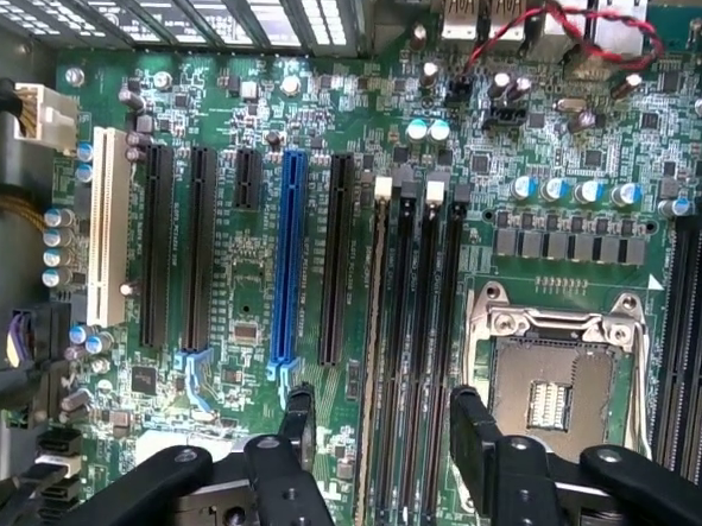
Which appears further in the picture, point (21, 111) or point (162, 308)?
point (162, 308)

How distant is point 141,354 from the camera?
8.51 inches

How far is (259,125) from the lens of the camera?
0.675 feet

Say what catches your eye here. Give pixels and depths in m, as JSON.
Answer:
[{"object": "ram", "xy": [372, 333], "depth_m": 0.203}, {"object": "empty processor socket", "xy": [554, 375], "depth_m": 0.199}]

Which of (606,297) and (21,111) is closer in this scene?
(21,111)

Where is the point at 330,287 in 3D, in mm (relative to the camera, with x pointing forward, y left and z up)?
(201, 9, -11)

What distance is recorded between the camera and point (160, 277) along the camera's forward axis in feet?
0.686

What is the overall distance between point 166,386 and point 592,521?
18.2 centimetres

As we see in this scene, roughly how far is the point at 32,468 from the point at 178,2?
0.210 meters

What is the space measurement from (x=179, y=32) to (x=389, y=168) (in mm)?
103

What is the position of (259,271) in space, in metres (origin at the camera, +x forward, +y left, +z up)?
(0.209, 0.041, -0.004)

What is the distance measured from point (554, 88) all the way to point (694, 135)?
6.0 cm

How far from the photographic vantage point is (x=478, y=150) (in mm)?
199

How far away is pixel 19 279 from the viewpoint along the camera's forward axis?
0.677ft

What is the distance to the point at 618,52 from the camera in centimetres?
16.5

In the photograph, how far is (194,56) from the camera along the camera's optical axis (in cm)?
20.6

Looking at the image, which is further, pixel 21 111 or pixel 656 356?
pixel 656 356

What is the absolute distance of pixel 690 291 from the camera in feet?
0.632
